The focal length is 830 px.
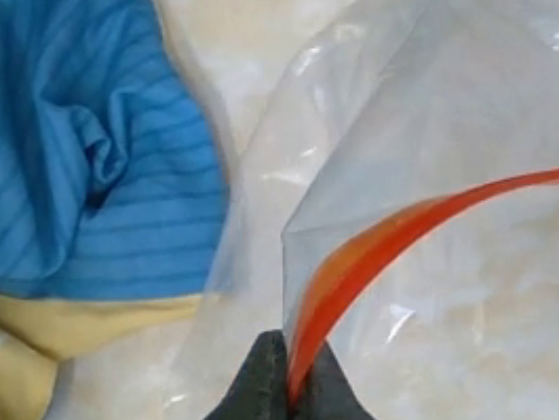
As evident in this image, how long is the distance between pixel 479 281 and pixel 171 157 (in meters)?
0.14

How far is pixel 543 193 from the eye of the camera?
33.7 cm

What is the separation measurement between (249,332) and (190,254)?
0.145 feet

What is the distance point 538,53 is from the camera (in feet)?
1.18

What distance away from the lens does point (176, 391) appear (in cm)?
36.4

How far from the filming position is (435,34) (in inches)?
14.23

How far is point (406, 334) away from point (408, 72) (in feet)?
0.37

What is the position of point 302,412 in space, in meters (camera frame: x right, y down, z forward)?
(0.003, 0.026, 0.106)

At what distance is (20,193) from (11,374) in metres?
0.08

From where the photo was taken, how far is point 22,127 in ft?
1.18

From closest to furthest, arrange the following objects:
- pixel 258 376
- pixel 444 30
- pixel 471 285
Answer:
pixel 258 376 → pixel 471 285 → pixel 444 30

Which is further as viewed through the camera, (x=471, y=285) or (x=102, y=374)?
(x=102, y=374)

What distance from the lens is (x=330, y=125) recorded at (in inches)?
14.36

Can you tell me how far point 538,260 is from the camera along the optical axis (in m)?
0.33

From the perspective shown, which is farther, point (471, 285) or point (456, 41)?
point (456, 41)

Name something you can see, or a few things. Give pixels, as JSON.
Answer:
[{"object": "clear zip-top bag", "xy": [492, 85]}]

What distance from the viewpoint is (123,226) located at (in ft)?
1.15

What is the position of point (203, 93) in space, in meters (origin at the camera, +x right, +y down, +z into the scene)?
(-0.034, -0.052, 0.379)
